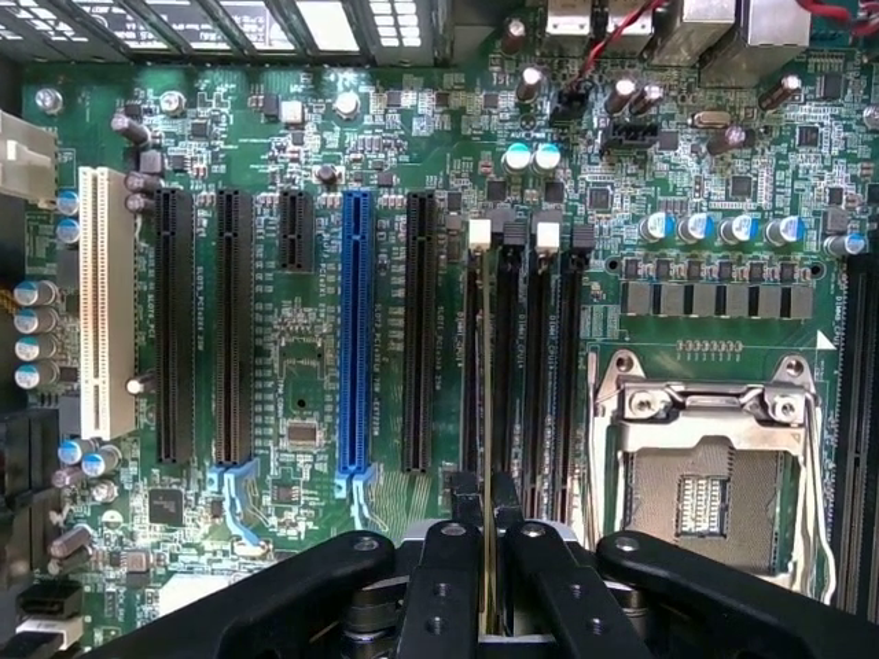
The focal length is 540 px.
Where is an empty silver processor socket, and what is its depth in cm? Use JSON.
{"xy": [708, 481], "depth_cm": 17.8}
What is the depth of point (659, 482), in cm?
17.8
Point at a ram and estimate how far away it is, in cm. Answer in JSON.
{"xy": [484, 386], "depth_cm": 17.7}
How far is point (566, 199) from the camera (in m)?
0.177
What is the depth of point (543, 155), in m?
0.168
